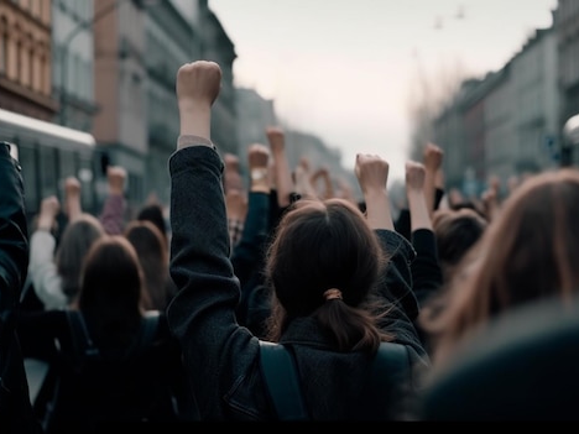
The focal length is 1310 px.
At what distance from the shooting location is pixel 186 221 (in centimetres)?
250

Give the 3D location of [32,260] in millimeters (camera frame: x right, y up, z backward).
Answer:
(-1240, -209, -6332)

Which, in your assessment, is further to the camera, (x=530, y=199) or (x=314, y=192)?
(x=314, y=192)

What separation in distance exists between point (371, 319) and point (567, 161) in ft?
64.4

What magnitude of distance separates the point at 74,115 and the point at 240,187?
12.7 meters

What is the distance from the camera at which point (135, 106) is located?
87.4ft

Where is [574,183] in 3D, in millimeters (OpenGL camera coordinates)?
(391, 46, -1785)

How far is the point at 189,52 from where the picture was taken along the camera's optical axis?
17.6ft

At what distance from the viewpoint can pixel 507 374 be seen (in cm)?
153

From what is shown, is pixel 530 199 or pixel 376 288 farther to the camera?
pixel 376 288

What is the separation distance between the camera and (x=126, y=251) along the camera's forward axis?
5.12 metres

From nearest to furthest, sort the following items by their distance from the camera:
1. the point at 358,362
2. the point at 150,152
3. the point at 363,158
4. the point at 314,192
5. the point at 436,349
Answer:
the point at 436,349 → the point at 358,362 → the point at 363,158 → the point at 314,192 → the point at 150,152

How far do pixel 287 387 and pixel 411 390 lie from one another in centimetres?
27

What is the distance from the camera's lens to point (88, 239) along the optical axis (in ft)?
20.7

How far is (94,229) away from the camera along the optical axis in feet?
20.8

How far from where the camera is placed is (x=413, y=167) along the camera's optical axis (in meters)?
3.89

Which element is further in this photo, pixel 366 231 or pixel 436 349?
pixel 366 231

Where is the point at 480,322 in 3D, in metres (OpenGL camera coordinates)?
(0.25, -0.14, -1.69)

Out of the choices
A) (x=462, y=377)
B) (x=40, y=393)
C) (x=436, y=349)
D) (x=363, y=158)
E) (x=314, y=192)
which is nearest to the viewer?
(x=462, y=377)

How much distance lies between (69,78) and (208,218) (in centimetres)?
1424

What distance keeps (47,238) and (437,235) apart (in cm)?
216

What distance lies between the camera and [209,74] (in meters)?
2.62

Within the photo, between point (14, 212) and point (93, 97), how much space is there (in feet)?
46.7
